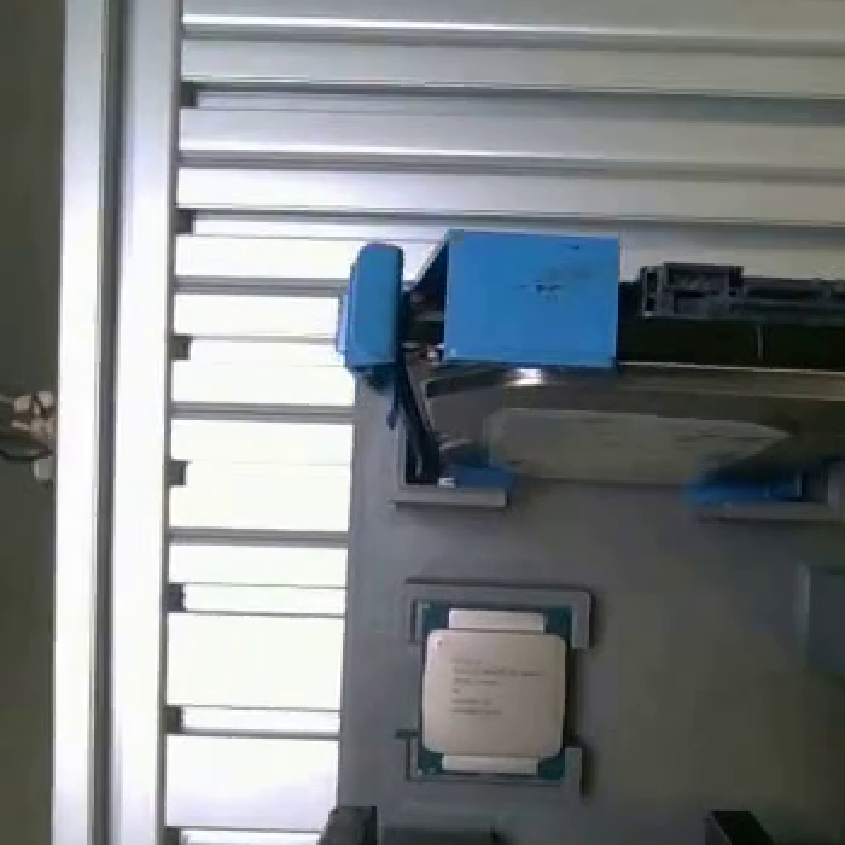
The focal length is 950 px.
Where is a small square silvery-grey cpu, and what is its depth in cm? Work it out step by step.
Location: (493, 686)
Endpoints: (423, 693), (562, 698)
Size in pixels = √((562 - 423)² + (698 - 693)²) = 139 px
True size ≈ 4.2 cm
Depth = focal length · true size / size in pixels = 950 · 4.2 / 139 = 28.7 cm
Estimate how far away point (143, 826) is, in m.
0.307
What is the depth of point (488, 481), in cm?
28.2
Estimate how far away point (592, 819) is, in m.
0.298
